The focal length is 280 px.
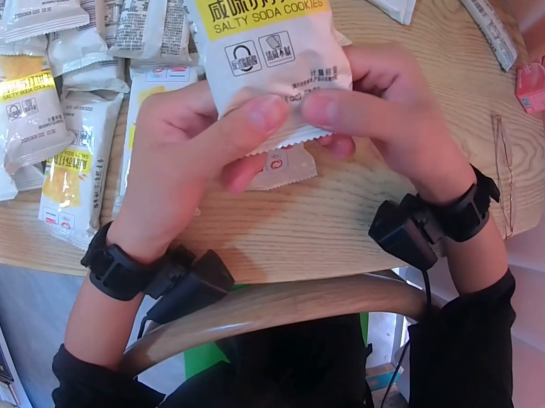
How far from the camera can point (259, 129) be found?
11.1cm

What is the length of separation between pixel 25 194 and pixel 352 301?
1.060 feet

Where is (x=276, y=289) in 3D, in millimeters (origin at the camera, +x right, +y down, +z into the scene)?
(6, 79, 256)

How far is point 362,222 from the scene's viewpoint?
9.07 inches

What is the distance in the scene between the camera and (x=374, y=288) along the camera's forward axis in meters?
0.258

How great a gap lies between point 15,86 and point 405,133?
0.248m

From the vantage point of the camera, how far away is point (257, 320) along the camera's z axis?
233mm

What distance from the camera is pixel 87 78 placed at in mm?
174

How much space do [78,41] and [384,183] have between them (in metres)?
0.271

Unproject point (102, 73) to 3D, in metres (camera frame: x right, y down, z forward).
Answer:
(-0.129, -0.102, 0.175)

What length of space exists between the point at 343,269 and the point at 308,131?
0.147m

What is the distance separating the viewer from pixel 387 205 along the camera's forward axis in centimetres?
20.4

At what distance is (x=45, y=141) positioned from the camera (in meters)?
0.153

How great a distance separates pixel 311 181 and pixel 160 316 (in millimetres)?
157

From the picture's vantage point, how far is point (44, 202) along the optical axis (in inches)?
7.05

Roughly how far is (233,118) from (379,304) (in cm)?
23.0

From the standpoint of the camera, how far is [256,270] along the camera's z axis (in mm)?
224

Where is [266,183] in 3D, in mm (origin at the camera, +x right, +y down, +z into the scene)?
(-4, -15, 211)
